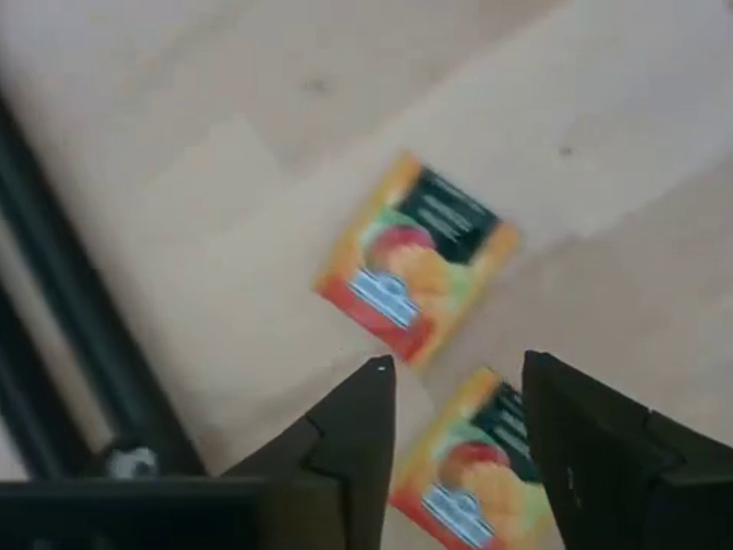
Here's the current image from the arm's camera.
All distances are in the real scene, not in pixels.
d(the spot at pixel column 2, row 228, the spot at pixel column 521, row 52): 27.1 cm.
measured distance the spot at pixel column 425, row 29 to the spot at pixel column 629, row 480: 20.7 cm.
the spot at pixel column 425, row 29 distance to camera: 21.8 cm.
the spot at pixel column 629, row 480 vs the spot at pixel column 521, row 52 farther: The spot at pixel column 521, row 52.
